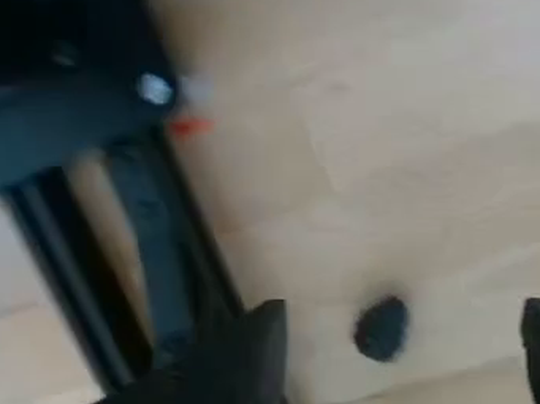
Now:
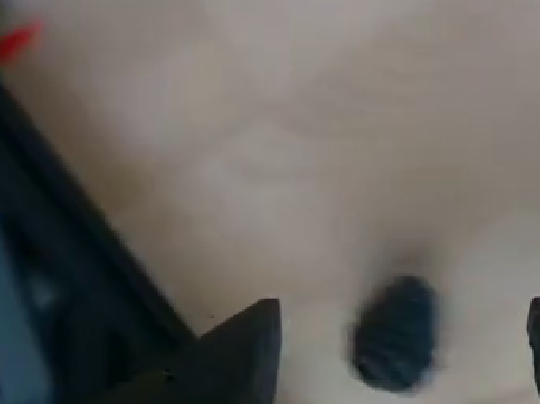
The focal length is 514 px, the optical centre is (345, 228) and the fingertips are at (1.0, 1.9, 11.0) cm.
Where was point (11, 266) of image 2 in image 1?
[177, 255]
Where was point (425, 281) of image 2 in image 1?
[399, 298]
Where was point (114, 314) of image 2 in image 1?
[213, 294]
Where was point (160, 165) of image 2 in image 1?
[256, 211]
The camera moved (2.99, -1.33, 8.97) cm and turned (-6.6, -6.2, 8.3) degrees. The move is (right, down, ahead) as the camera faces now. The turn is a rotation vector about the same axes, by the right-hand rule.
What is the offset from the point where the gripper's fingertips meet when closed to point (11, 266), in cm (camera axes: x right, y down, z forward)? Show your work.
In image 1: (177, 255)
Lens distortion: small
Corrected for the turn = (177, 255) rotated by (6.6, 6.2, -8.3) degrees = (238, 215)
Disparity in x = 238 - 11 = 227 px
Pixels from centre = 238 - 345 = -107 px
Depth = (focal length · move right - pixels from centre · move ahead) / disparity = (514 · 2.99 - (-107) · 8.97) / 227 = (1536.86 - (-959.79)) / 227 = 2496.65 / 227 = 11.0 cm
Right of the camera = (x - centre x) · depth / focal length = (11 - 345) · 11.0 / 514 = -7.1 cm
Down from the camera = (y - centre y) · depth / focal length = (266 - 228) · 11.0 / 514 = 0.8 cm
Offset = (right, down, depth) - fingertips = (-7.1, 0.8, 11.0) - (1.0, 1.9, 11.0) = (-8.1, -1.1, 0.0) cm
Between the fingers? no
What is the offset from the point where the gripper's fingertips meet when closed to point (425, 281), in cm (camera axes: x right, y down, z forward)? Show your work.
In image 1: (399, 298)
Lens distortion: small
Corrected for the turn = (399, 298) rotated by (6.6, 6.2, -8.3) degrees = (461, 227)
Disparity in y = 227 - 281 = -54 px
Pixels from centre = 227 - 228 = -1 px
Depth = (focal length · move down - pixels from centre · move ahead) / disparity = (514 · (-1.33) - (-1) · 8.97) / (-54) = (-683.62 - (-8.97)) / (-54) = -674.65 / (-54) = 12.5 cm
Right of the camera = (x - centre x) · depth / focal length = (425 - 345) · 12.5 / 514 = 1.9 cm
Down from the camera = (y - centre y) · depth / focal length = (281 - 228) · 12.5 / 514 = 1.3 cm
Offset = (right, down, depth) - fingertips = (1.9, 1.3, 12.5) - (1.0, 1.9, 11.0) = (0.9, -0.6, 1.5) cm
Between the fingers? no
